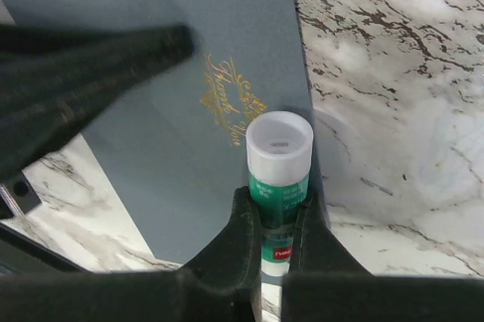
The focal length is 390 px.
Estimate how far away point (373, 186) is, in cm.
13.6
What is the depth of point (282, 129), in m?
0.113
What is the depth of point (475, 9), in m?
0.091
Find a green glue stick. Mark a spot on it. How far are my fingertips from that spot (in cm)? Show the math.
Where the fingertips would meet: at (285, 200), depth ≈ 14.9 cm
Green glue stick: at (280, 136), depth ≈ 11.1 cm
Ahead = object depth − fingertip depth = 11.1 − 14.9 = -3.8 cm
Right of the fingertips ≈ 0.0 cm
Down from the fingertips ≈ -2.3 cm
Total distance = √(ahead² + right² + down²) = √((-3.8)² + 0.0² + (-2.3)²) = 4.4 cm
